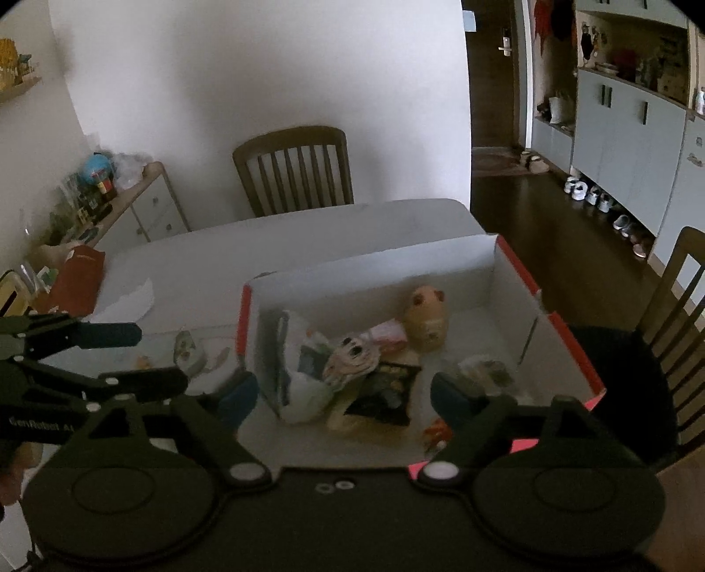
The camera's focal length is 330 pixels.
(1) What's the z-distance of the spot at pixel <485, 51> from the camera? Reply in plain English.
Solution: I'd say 202 centimeters.
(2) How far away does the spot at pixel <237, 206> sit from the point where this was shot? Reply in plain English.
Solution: I'd say 136 centimeters.
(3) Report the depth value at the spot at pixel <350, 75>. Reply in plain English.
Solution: I'd say 99 centimeters.
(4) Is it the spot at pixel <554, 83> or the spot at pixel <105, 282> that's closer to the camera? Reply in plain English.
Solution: The spot at pixel <105, 282>, by the look of it.
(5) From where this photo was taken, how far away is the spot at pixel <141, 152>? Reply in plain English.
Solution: It's 112 centimeters away.
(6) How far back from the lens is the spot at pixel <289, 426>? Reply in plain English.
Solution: Approximately 32 centimeters.
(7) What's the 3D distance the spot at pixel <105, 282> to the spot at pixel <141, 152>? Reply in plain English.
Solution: Around 85 centimeters, point to point.
